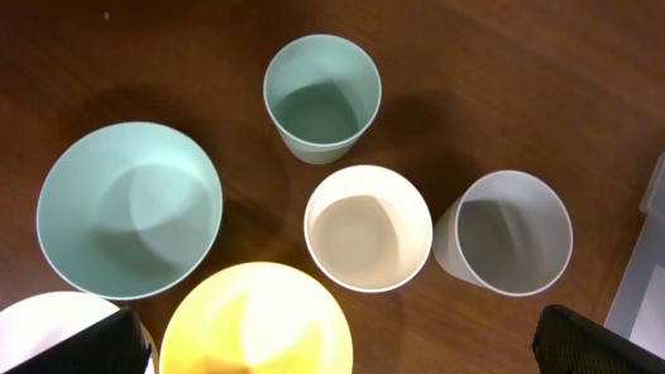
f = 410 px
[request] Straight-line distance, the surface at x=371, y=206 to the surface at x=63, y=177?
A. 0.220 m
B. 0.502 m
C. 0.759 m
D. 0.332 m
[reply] A. 0.220 m
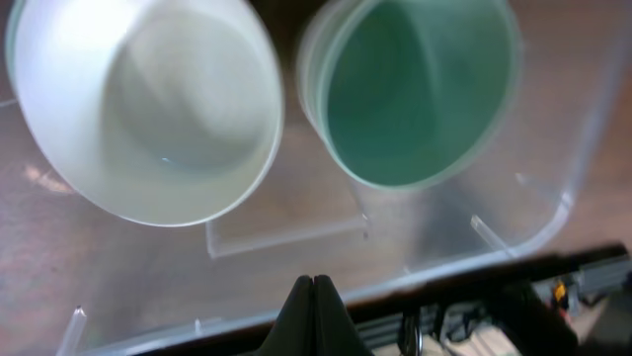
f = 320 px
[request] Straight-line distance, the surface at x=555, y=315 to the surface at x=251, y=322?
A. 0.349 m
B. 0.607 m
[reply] A. 0.349 m
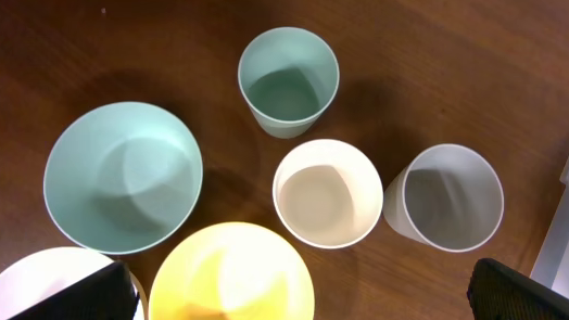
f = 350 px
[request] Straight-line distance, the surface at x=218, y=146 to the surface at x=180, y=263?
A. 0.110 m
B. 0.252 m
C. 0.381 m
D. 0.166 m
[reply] A. 0.110 m
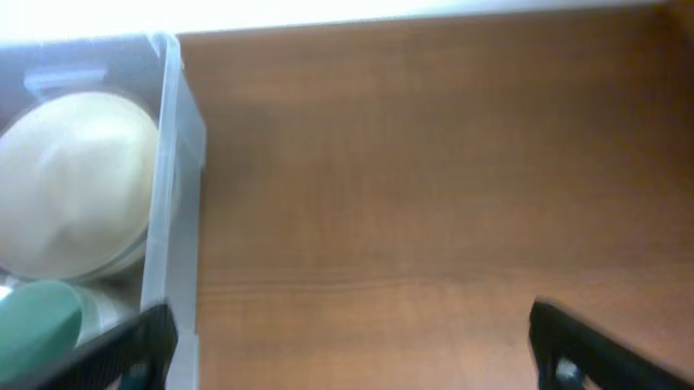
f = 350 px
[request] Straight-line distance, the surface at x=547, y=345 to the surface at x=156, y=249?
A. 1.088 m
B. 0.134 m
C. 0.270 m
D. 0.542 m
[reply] C. 0.270 m
